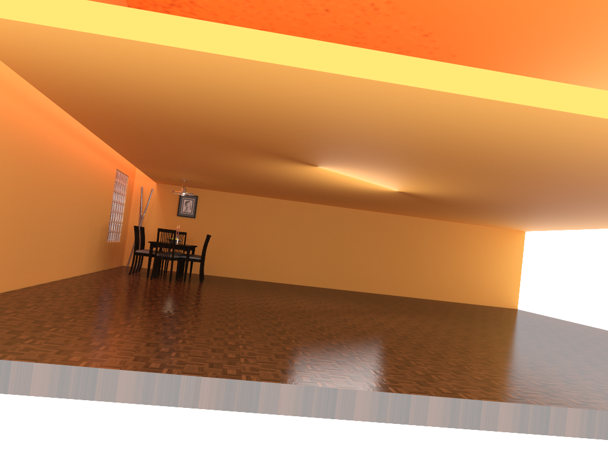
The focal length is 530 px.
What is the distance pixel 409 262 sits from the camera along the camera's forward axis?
11230 millimetres

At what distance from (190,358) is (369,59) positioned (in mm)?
2031

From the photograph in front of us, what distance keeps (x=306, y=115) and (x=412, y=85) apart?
1091 millimetres

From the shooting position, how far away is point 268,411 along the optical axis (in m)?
2.81

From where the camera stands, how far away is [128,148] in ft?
21.3

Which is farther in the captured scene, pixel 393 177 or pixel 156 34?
pixel 393 177

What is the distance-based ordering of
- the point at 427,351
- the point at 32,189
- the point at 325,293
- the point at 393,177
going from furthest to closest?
1. the point at 325,293
2. the point at 393,177
3. the point at 32,189
4. the point at 427,351

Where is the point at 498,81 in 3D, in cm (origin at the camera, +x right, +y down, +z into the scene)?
(112, -85, 304)

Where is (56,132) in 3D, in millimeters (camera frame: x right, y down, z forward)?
(-2726, -1057, 5805)

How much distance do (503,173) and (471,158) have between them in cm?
68

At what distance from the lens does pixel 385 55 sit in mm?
2955

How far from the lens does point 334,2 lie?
7.31 m

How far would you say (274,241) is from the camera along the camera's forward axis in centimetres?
1085

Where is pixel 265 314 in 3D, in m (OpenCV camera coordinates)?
(-0.41, 0.92, 5.61)

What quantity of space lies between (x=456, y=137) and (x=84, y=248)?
5596mm

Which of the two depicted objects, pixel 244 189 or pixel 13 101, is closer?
pixel 13 101

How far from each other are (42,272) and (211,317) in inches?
91.1

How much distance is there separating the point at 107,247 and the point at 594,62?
8427 millimetres

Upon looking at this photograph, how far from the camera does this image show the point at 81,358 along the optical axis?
9.32 ft

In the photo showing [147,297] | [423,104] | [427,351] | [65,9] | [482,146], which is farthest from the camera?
[147,297]

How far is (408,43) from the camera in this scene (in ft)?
27.5

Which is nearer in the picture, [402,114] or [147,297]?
[402,114]

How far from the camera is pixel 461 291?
11.4 m
